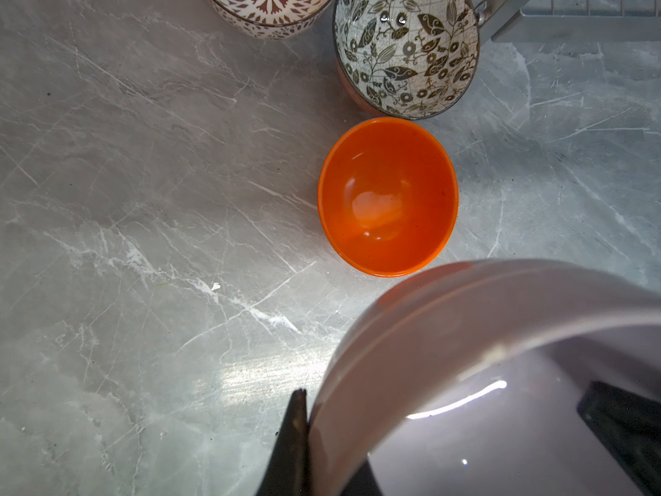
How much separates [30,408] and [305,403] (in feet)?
0.917

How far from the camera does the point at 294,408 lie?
3.31 inches

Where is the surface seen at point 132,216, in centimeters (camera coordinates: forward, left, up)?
(22.9, 16.4, 2.4)

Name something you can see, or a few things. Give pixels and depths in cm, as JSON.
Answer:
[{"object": "orange bowl", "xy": [387, 198], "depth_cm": 25.3}, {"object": "leaf-patterned bowl", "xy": [407, 56], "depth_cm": 25.9}]

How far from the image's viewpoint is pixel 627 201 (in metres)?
0.330

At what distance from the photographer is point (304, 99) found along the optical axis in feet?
0.832

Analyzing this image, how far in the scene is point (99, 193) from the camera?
22.4 centimetres

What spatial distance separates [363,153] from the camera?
0.229 m

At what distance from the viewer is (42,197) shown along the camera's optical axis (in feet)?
0.707

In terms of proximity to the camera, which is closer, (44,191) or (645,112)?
(44,191)

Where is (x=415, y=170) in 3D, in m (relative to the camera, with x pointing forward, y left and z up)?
(0.236, -0.070, 0.060)

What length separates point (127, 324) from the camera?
0.759ft

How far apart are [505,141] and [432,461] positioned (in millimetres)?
290

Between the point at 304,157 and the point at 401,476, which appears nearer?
the point at 401,476

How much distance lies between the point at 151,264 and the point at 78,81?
14.8 centimetres

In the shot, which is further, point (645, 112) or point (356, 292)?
point (645, 112)

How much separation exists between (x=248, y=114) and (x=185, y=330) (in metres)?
0.183

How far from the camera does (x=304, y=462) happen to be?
0.224ft
